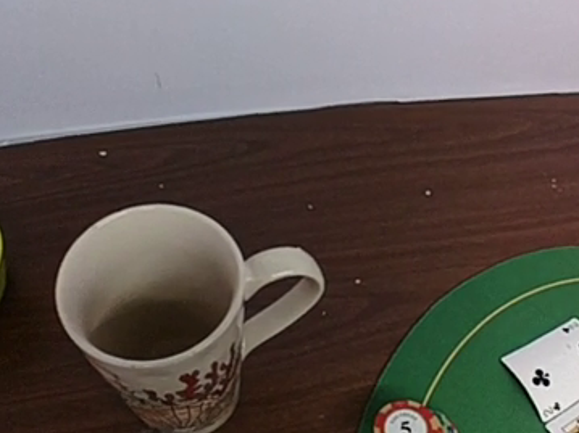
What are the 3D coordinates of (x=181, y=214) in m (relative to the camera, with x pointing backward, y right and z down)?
(-0.280, -0.056, -0.001)

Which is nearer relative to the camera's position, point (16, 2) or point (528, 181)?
point (16, 2)

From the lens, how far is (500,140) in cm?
54.5

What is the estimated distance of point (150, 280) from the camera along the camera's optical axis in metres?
0.30

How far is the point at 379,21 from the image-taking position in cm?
50.8

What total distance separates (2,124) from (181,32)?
0.699ft

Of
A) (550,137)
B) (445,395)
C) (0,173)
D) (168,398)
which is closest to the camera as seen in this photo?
(168,398)

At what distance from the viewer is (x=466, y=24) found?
0.53m

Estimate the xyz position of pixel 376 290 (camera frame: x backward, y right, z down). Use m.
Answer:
(-0.416, 0.067, 0.058)

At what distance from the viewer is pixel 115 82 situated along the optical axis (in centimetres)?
50.2

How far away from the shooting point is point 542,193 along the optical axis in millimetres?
494

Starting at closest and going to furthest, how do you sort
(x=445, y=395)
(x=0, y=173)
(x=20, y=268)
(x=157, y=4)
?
(x=445, y=395)
(x=20, y=268)
(x=157, y=4)
(x=0, y=173)

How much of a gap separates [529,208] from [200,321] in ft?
1.08

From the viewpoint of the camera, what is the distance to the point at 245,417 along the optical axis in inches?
13.61

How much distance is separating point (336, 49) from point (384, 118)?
3.55 inches

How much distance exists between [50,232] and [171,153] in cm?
13.7

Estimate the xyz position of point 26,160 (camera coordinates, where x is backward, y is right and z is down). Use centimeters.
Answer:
(-49.3, -26.0, -5.2)

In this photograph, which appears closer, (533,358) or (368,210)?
(533,358)

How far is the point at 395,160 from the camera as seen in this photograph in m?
0.52

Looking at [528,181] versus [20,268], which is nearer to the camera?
[20,268]

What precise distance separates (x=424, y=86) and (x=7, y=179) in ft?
1.47

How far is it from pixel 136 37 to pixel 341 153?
0.22 metres

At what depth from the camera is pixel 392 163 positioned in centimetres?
51.0
